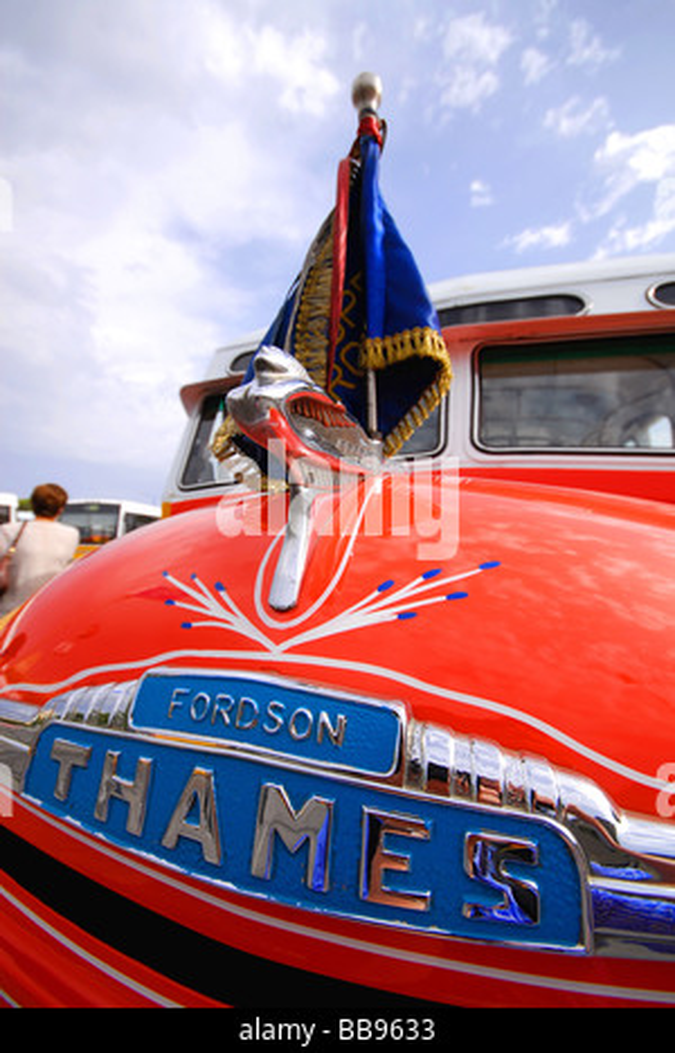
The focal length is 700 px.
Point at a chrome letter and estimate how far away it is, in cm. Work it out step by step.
Pixel: (293, 835)
Endpoints: (264, 786), (327, 889)
Apparent span = sqrt((327 - 264)^2 + (889 - 786)^2) = 121 px
True span ≈ 7.5 cm
Depth = focal length * true span / apparent span = 700 * 7.5 / 121 = 43.4 cm
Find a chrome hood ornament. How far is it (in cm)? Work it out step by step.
Pixel: (300, 451)
Endpoints: (284, 352), (295, 604)
Apparent span = sqrt((295 - 284)^2 + (604 - 352)^2) = 252 px
True span ≈ 23.0 cm
Depth = focal length * true span / apparent span = 700 * 23.0 / 252 = 63.9 cm
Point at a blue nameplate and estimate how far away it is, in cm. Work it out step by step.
Pixel: (273, 718)
Endpoints: (138, 694), (399, 741)
Apparent span = sqrt((399 - 138)^2 + (741 - 694)^2) = 265 px
True span ≈ 17.5 cm
Depth = focal length * true span / apparent span = 700 * 17.5 / 265 = 46.2 cm
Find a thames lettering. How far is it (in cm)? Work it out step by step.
Pixel: (293, 831)
Endpoints: (46, 759), (541, 898)
Apparent span = sqrt((541 - 46)^2 + (898 - 759)^2) = 514 px
True span ≈ 32.1 cm
Depth = focal length * true span / apparent span = 700 * 32.1 / 514 = 43.7 cm
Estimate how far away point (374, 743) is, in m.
0.436
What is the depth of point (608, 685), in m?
0.435
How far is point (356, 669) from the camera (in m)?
0.468
